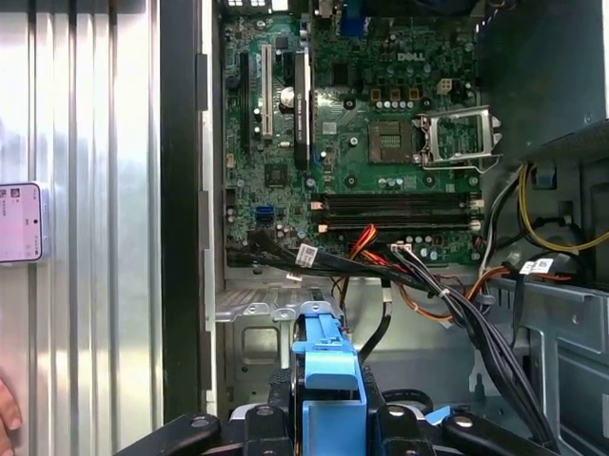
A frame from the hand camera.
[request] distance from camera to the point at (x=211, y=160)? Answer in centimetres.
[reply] 20.8 cm
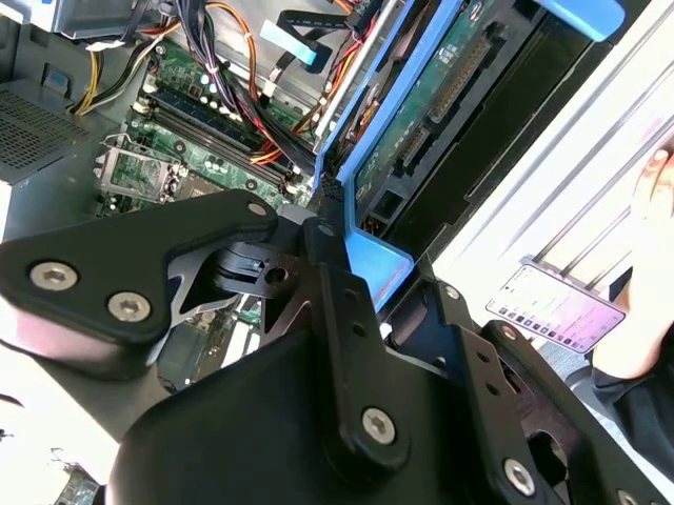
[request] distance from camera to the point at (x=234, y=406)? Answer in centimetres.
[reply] 6.1 cm
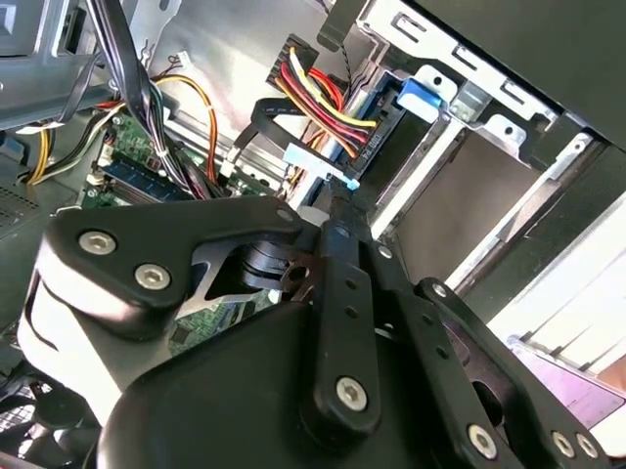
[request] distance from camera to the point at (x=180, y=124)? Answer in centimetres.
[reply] 31.6 cm
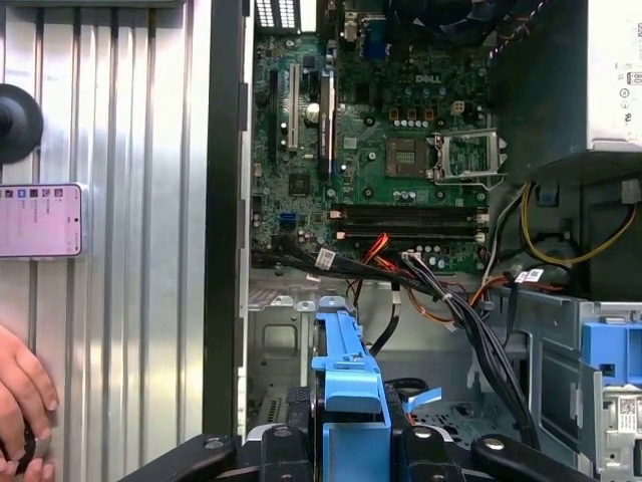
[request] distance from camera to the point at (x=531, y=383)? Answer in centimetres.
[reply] 32.5 cm
